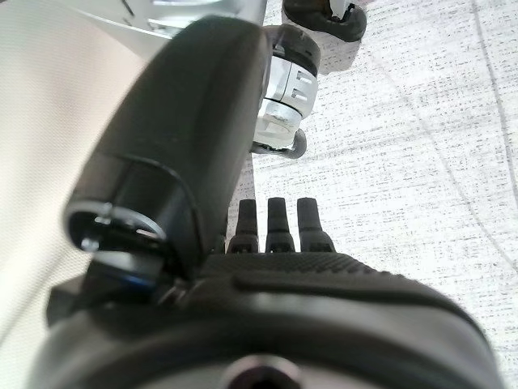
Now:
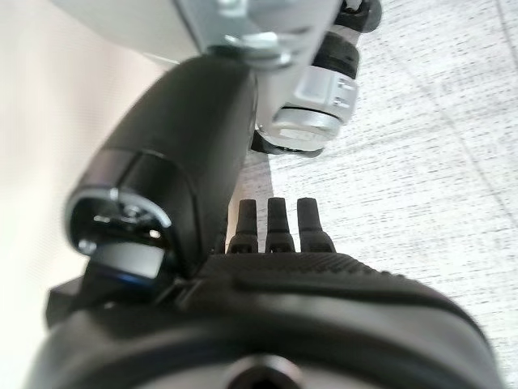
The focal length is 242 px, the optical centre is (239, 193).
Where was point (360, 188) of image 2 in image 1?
[338, 191]
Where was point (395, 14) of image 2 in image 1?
[378, 26]
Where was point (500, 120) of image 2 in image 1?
[472, 133]
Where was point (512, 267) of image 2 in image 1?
[479, 275]
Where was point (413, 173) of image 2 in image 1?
[389, 180]
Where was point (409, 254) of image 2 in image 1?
[383, 258]
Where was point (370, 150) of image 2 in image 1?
[349, 155]
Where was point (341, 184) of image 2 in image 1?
[321, 186]
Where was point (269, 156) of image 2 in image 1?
[253, 155]
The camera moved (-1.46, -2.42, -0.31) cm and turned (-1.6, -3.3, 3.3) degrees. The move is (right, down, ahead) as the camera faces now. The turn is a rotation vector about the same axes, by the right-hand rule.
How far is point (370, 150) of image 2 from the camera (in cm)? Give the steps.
In image 1: (349, 155)
Lens distortion: small
With the camera's turn undone = (349, 155) rotated by (1.6, 3.3, -3.3) degrees = (364, 140)
Parallax in y = 140 - 150 = -10 px
Pixels from centre = 140 - 193 = -53 px
Depth = (focal length * move down - pixels from centre * move ahead) / parallax = (242 * (-2.42) - (-53) * (-0.31)) / (-10) = (-585.64 - 16.43) / (-10) = -602.07 / (-10) = 60.2 cm
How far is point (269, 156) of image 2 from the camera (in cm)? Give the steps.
In image 1: (253, 155)
Lens distortion: small
With the camera's turn undone = (253, 155) rotated by (1.6, 3.3, -3.3) degrees = (265, 147)
Parallax in y = 147 - 156 = -9 px, too small to triangulate
Estimated depth ~ 67.6 cm
